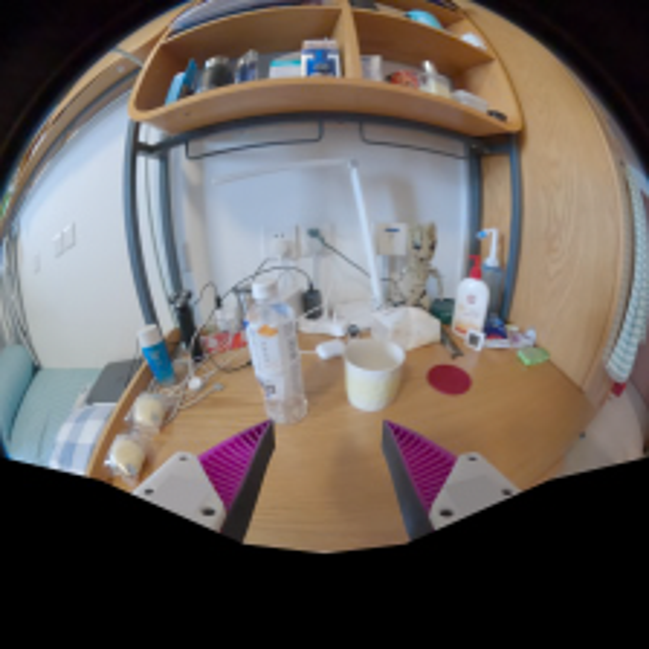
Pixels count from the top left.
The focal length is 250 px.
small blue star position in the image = not in the image
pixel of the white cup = x=372, y=375
